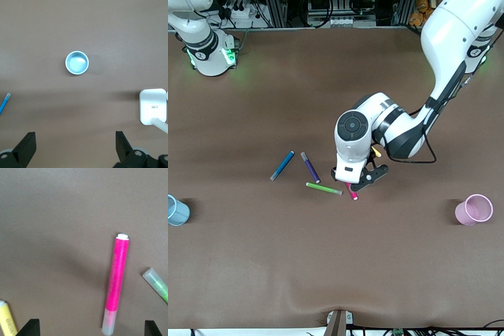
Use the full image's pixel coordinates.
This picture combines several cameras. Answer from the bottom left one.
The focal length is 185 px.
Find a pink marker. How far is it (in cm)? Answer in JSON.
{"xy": [116, 283], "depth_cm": 22.5}
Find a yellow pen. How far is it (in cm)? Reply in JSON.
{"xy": [7, 320], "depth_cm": 24.8}
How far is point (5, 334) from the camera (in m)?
0.250
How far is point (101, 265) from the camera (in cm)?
23.2
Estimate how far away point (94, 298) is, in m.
0.241
